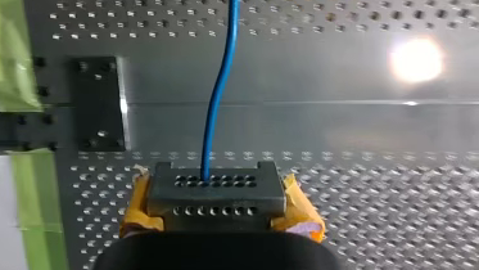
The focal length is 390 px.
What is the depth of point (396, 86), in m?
0.38
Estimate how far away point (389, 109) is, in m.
0.38
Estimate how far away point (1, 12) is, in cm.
39.3
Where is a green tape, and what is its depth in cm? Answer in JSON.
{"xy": [35, 179], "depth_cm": 43.5}
